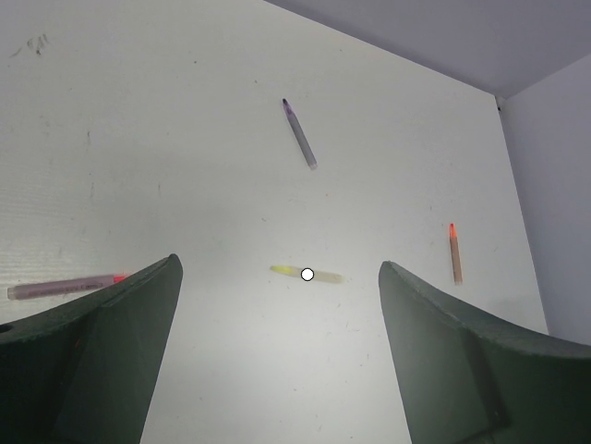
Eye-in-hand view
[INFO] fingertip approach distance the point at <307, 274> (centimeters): 16.2
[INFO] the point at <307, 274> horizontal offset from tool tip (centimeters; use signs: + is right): 2.0
